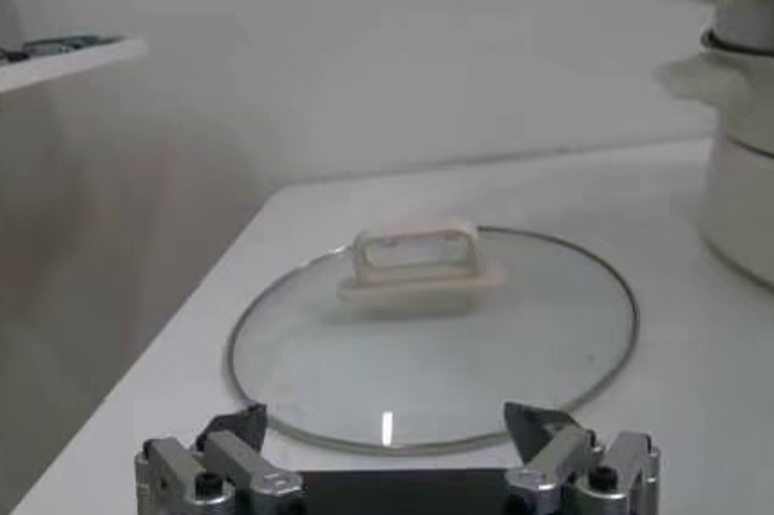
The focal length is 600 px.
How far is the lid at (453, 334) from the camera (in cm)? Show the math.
True span ≈ 27.4 cm
Opposite edges: (227, 358), (636, 315)
Span in the image = √((636 - 227)² + (358 - 315)²) = 411 px
Distance from the camera = focal length × true span / span in the image = 600 × 27.4 / 411 = 40.0 cm
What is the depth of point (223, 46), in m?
0.714
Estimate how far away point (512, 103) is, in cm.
69.6
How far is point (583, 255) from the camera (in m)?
0.465
